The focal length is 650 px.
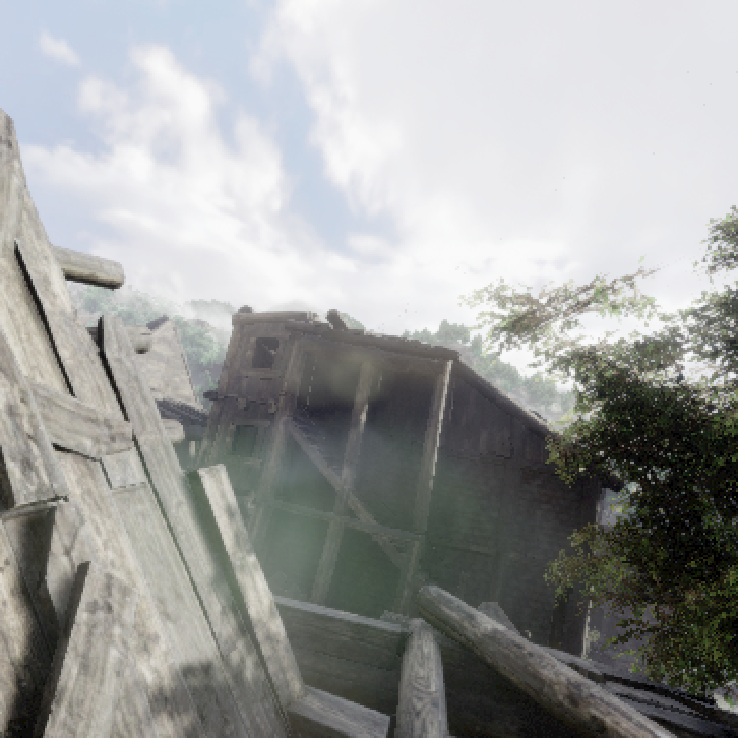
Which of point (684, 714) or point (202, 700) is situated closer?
point (202, 700)

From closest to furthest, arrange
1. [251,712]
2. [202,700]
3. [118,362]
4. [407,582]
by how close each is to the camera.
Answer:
[202,700], [251,712], [118,362], [407,582]

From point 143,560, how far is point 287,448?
54.4 feet

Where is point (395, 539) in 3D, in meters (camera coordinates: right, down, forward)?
(0.77, 5.33, 19.77)

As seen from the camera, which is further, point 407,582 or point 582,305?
point 407,582

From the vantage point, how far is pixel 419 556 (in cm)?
1847

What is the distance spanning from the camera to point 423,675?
5595mm

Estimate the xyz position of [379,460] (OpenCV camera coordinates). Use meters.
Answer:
(0.28, 3.10, 21.33)

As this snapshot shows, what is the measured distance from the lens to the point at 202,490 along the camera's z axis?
15.2 ft

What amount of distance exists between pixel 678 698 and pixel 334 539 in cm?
1199

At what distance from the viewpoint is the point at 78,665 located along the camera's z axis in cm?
294

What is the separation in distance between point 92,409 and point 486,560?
18.0 m

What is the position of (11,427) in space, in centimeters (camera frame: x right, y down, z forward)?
(-191, 32, 333)

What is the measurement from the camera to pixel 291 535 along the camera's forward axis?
21.0 m

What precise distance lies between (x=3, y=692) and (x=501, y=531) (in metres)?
18.8

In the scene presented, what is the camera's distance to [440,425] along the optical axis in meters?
19.3

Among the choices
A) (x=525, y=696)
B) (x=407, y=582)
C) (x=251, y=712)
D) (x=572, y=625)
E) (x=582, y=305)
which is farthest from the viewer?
(x=572, y=625)

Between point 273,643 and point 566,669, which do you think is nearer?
point 273,643

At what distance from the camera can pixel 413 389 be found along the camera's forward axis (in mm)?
21724

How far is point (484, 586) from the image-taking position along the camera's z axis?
20050 mm

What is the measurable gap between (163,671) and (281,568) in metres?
17.9

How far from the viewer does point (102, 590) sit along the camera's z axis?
128 inches

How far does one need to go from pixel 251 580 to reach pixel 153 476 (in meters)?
1.09
